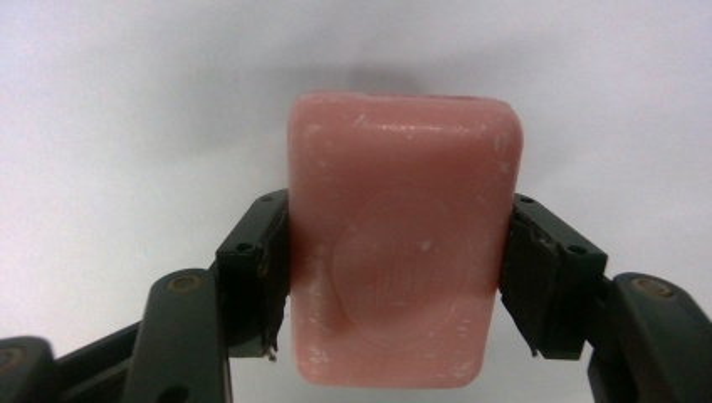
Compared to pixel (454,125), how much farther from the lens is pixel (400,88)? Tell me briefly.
Roughly 49 millimetres.
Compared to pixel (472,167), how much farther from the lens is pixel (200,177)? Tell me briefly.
Roughly 55 millimetres.
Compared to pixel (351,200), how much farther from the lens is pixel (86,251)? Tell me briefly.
Roughly 59 millimetres.
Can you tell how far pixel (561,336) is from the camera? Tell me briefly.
Roughly 69 millimetres from the viewpoint.
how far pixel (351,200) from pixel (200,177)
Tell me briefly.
approx 75 millimetres
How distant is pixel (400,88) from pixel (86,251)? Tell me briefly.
124 millimetres or so.
